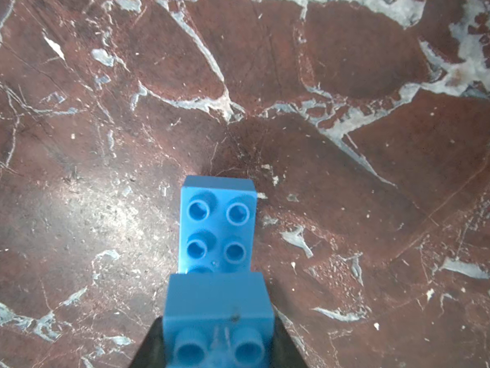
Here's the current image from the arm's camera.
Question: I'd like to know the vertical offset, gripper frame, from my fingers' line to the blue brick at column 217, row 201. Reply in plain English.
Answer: Looking through the wrist camera, the vertical separation between the gripper's forward line and the blue brick at column 217, row 201 is 1.1 inches up.

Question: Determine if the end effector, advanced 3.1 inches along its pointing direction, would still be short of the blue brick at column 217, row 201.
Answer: no

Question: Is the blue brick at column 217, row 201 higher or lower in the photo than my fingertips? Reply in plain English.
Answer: The blue brick at column 217, row 201 is higher in the photo.

